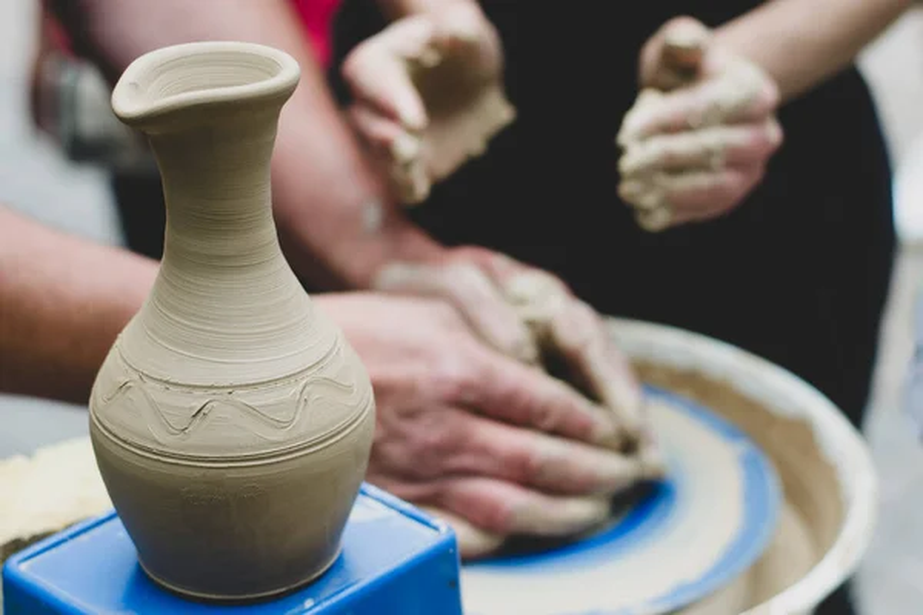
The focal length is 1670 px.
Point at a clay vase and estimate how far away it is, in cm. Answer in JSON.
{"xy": [225, 352], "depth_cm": 64.6}
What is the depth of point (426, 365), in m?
0.893
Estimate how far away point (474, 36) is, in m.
0.959
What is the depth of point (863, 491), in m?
0.954
